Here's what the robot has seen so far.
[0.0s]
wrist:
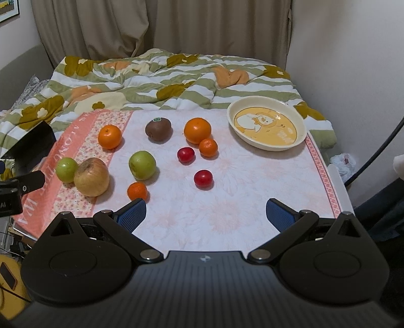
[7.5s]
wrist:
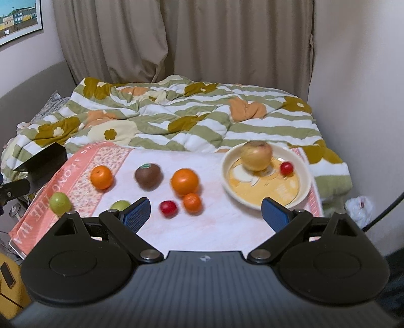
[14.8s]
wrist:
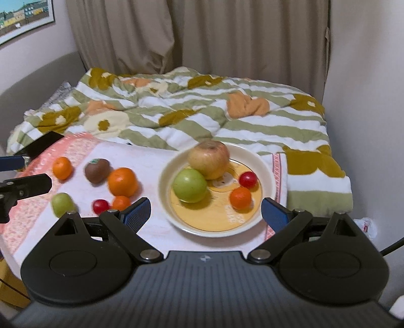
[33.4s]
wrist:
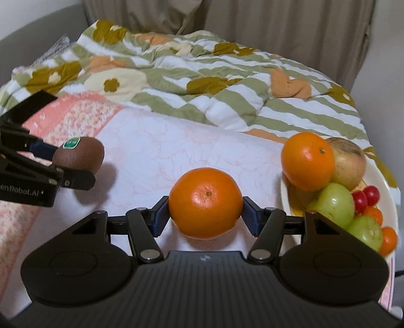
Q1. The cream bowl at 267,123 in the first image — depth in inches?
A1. 18.1 inches

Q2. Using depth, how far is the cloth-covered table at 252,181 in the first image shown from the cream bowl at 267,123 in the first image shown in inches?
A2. 7.2 inches

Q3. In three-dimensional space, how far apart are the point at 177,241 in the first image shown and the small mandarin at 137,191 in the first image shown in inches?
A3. 4.2 inches

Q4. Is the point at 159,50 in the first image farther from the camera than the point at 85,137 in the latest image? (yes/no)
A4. yes

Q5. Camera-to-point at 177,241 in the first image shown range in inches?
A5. 10.7 inches

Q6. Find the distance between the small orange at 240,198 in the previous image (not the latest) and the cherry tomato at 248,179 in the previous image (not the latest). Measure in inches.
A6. 1.7 inches

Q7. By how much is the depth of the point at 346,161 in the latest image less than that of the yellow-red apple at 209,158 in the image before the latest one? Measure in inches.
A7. 5.8 inches

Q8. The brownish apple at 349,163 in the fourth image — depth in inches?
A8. 6.3 inches

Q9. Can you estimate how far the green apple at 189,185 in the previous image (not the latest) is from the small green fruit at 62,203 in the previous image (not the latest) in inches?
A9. 9.7 inches

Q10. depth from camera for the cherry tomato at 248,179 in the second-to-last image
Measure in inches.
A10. 12.3 inches

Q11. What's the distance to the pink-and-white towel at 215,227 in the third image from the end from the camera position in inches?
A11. 12.8 inches

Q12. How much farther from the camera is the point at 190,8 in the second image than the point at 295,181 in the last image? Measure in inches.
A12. 36.1 inches

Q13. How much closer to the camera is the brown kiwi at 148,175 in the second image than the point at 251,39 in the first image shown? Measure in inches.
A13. 37.4 inches

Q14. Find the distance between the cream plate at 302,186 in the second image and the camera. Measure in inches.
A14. 14.3 inches

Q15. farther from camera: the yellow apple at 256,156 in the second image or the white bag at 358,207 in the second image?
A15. the white bag

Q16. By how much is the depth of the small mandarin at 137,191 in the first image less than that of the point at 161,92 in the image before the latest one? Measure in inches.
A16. 31.7 inches

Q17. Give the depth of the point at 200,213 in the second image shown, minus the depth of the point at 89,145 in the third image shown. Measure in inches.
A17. -4.5 inches

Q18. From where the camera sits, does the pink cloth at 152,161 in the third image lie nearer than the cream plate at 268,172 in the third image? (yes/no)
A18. no

